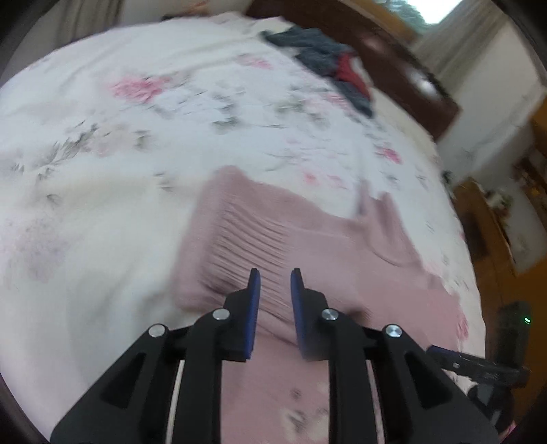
pixel of the floral bedspread ... (153, 113)
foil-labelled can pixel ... Not visible
